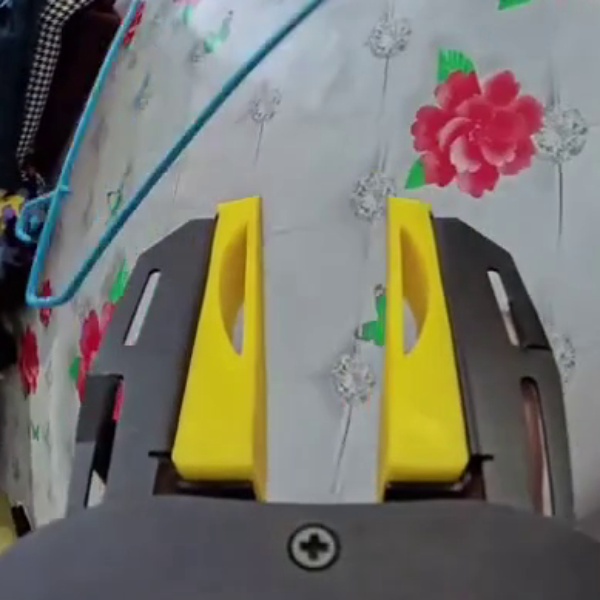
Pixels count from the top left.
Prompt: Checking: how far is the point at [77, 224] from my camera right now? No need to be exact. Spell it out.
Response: twenty-two inches

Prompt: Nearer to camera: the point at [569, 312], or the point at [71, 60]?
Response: the point at [569, 312]

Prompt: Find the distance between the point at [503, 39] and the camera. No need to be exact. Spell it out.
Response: eight inches

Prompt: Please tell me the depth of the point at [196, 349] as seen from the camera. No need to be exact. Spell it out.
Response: three inches

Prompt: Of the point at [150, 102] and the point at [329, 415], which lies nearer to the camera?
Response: the point at [329, 415]

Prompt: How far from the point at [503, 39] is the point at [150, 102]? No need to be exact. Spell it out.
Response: fifteen inches

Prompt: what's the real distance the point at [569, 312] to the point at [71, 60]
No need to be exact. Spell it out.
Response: twenty-six inches

